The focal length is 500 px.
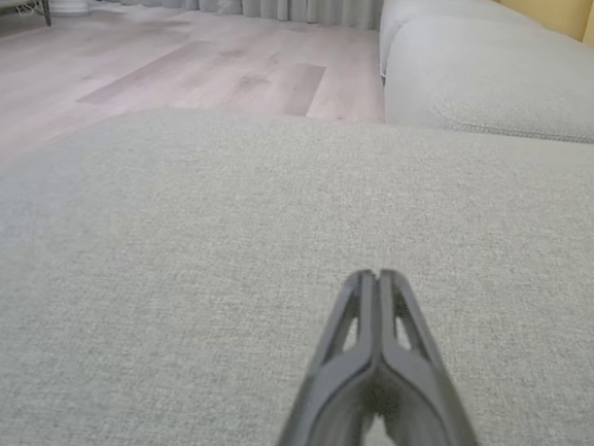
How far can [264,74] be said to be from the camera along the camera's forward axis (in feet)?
7.245

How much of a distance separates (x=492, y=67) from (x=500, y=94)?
0.155 meters

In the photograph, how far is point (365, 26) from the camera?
356.8 cm

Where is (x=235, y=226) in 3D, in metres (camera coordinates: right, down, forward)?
(-0.035, 0.002, 0.299)

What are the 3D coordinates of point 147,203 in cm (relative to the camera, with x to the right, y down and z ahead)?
(-9.1, -1.2, 32.8)

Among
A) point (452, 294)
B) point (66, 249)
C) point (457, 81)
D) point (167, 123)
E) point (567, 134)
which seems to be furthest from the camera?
point (457, 81)

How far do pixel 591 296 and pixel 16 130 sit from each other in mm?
1562

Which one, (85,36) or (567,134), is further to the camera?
(85,36)

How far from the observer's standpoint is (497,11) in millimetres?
1852

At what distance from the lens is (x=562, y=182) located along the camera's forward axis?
355 millimetres

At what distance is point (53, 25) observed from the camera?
2.867m

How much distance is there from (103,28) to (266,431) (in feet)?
10.132

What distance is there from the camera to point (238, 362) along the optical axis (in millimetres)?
213

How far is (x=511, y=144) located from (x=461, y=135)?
0.047 m

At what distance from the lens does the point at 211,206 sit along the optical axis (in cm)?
32.2

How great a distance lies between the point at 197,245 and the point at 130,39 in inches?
104.44

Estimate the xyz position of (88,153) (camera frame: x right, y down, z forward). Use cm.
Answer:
(-15.8, -5.2, 41.5)

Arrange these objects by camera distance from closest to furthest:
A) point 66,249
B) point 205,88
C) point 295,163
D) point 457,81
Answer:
point 66,249 → point 295,163 → point 457,81 → point 205,88

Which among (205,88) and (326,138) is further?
(205,88)

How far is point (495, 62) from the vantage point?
87.3 cm

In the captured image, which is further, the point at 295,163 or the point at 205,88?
the point at 205,88

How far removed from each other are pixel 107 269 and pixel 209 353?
0.276ft

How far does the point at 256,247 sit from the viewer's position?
0.280 meters
